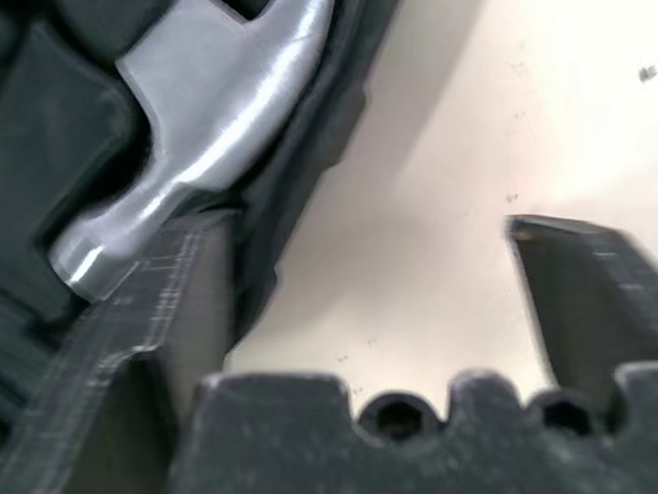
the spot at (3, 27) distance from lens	4.7 in
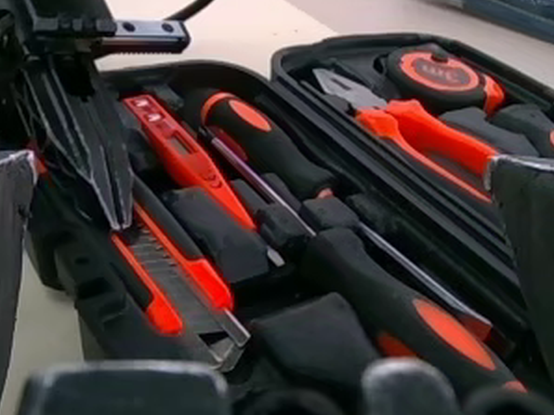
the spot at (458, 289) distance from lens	10.7 in
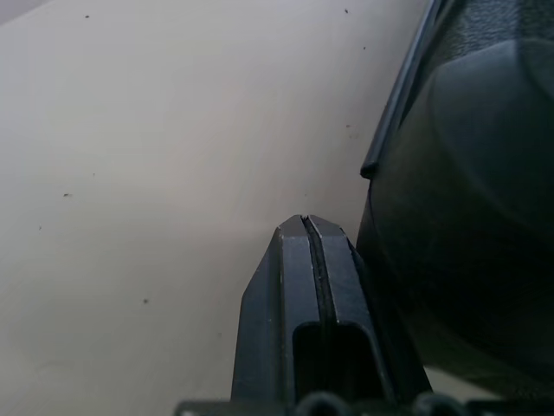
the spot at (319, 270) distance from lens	2.7 in
